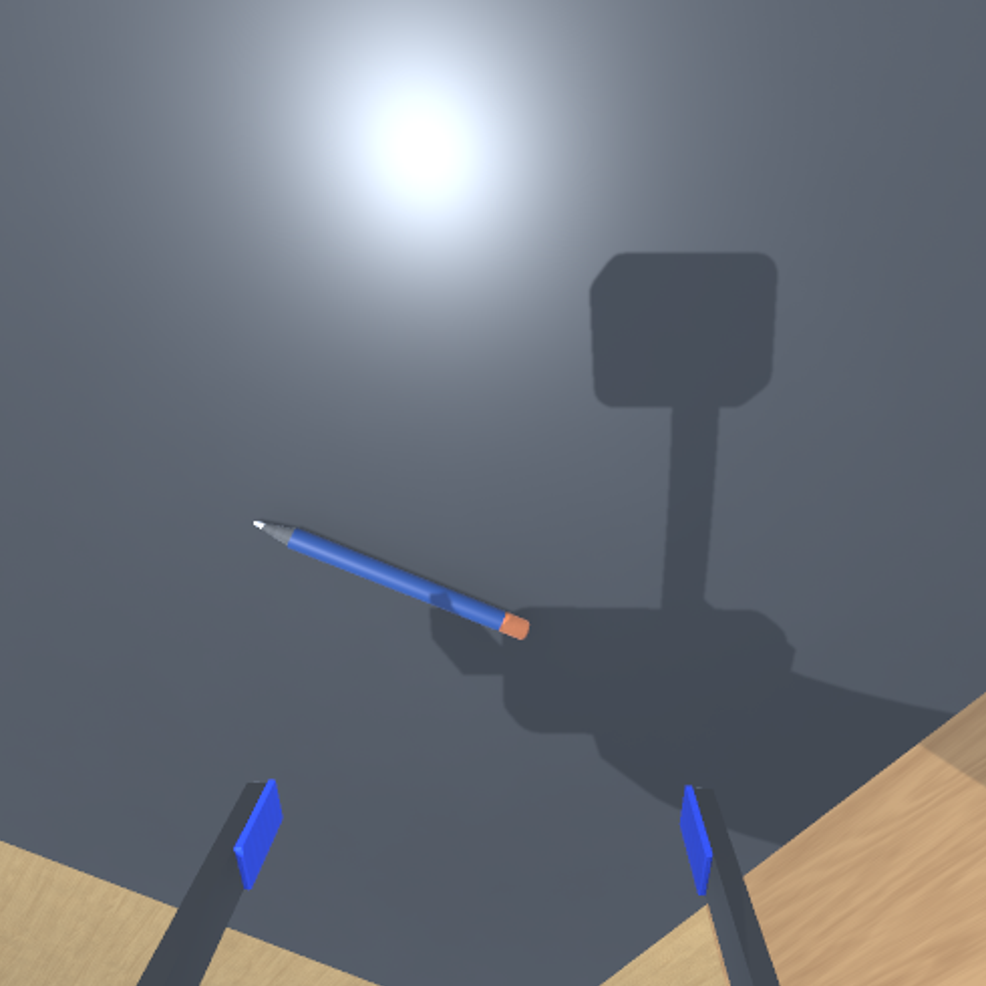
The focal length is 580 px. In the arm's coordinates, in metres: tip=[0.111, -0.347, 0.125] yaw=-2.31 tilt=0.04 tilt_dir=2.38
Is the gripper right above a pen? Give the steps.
Pen: pixel (397, 580)
Going straight down, the gripper lands at: (505, 535)
Error right in the image: about -0.045 m
Error up in the image: about -0.017 m
Image right, in the arm's axes = (cos(yaw), sin(yaw)) = (cos(-2.31), sin(-2.31)) = (-0.674, -0.739)
Image up, in the arm's axes = (-sin(yaw), cos(yaw)) = (0.739, -0.674)
Move = error right * image right + error up * image up = -0.045 * (-0.674, -0.739) + (-0.017) * (0.739, -0.674) = (0.018, 0.045) m
Target = tip + move = (0.111, -0.347) + (0.018, 0.045) = (0.129, -0.302) m
Distance to move = sqrt(0.018^2 + 0.045^2) = 0.048 m
Lined up (within 0.02 m)? 0.048 >= 0.02, so no
